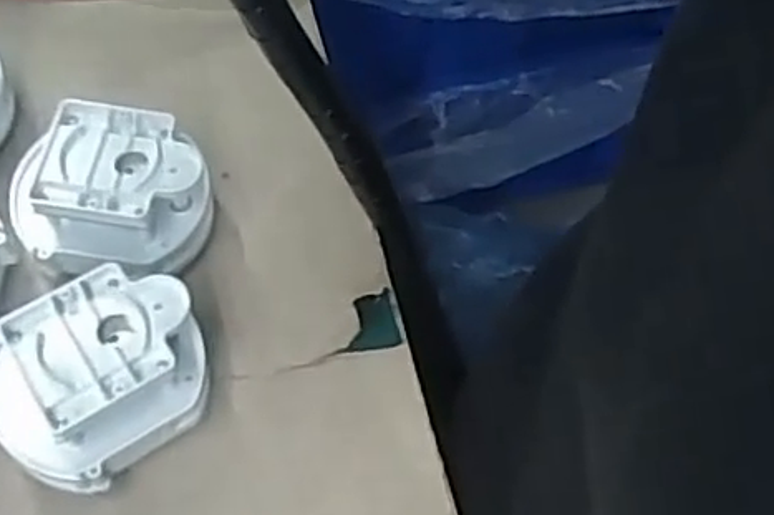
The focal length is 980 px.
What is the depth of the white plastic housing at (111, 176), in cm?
36.6
